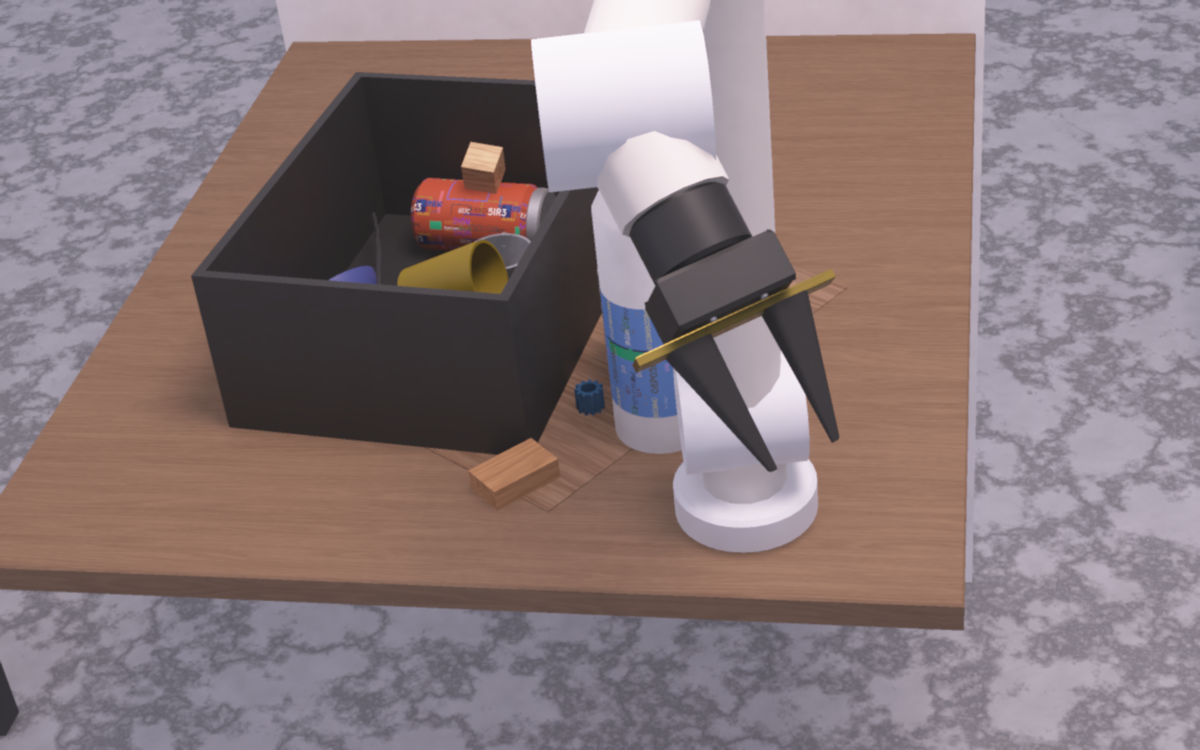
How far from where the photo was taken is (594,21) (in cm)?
119.0

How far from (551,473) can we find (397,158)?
51.7 cm

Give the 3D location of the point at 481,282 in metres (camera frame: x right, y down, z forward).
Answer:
(-0.111, -0.087, 1.836)

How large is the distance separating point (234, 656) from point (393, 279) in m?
1.065

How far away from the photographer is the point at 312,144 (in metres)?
1.947

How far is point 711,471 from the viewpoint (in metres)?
1.611

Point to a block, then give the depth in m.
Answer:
[514, 473], 1.713 m

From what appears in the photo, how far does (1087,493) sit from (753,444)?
201.2 cm

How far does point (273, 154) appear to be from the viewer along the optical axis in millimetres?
2290

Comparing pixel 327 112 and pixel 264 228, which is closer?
pixel 264 228

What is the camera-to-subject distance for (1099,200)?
372.6 cm

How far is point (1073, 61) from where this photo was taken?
4.198 m

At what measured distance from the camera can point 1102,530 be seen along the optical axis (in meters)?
2.953

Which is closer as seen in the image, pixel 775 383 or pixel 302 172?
pixel 775 383

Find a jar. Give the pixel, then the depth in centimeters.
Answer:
[474,212], 200.7 centimeters

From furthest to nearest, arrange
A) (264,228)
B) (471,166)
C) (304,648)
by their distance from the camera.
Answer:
(304,648) → (471,166) → (264,228)

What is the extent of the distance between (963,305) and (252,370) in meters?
0.683

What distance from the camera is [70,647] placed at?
295.3 centimetres

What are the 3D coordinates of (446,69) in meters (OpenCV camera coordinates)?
(-0.191, -0.379, 2.430)
